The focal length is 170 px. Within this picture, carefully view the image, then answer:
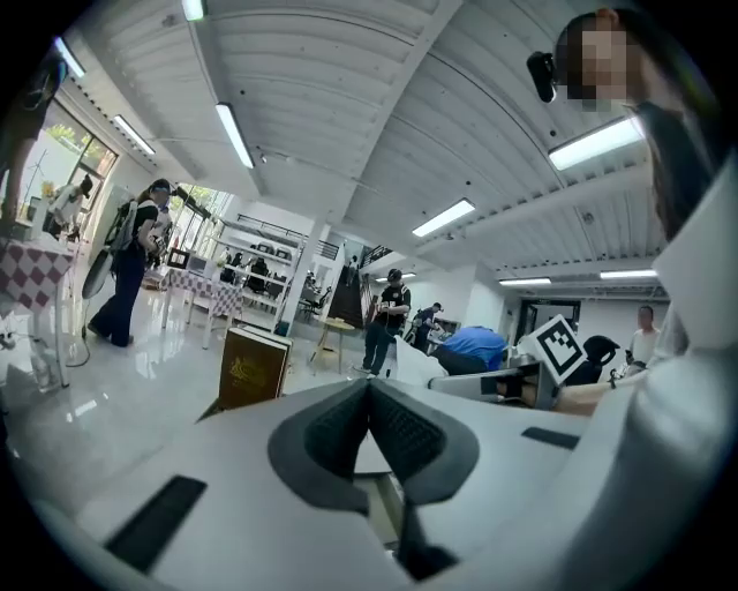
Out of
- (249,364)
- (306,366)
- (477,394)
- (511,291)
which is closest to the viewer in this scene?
(477,394)

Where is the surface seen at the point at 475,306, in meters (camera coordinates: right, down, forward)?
(2.604, 0.268, 3.809)

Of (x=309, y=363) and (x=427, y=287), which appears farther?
(x=427, y=287)

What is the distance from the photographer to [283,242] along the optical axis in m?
3.265

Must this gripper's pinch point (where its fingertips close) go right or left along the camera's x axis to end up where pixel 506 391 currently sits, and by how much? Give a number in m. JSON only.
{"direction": "right", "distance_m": 0.149}

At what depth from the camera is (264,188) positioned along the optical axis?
124.28 inches

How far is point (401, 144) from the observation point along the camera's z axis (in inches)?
64.21

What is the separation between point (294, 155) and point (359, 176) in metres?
1.110

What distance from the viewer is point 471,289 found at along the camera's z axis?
12.529 feet

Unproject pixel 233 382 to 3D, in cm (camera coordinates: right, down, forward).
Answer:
(-33.0, 21.5, 34.0)

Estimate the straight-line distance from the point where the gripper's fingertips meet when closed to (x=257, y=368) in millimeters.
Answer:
382

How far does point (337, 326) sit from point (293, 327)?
1960 mm

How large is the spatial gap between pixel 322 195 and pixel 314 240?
96.7 cm

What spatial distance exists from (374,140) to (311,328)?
3548mm

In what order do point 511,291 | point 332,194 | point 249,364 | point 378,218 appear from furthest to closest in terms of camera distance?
point 511,291 → point 378,218 → point 332,194 → point 249,364

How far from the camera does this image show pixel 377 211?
323.6cm

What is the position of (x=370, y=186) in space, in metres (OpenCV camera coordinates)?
(0.049, -1.759, 2.542)

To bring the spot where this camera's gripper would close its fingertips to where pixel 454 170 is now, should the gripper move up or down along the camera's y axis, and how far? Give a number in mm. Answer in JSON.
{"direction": "up", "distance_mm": 1595}

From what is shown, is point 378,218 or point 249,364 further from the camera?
point 378,218

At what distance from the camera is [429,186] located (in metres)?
2.170

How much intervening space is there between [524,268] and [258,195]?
248.60 inches

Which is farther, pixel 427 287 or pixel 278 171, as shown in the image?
pixel 427 287

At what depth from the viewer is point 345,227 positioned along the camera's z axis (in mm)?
3872

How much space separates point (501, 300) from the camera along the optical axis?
4093mm

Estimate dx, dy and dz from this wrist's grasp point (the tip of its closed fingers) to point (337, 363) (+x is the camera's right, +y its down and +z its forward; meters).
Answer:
(-0.523, 1.093, 2.702)

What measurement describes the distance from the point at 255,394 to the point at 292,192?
390.8 cm

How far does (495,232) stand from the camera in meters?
2.569
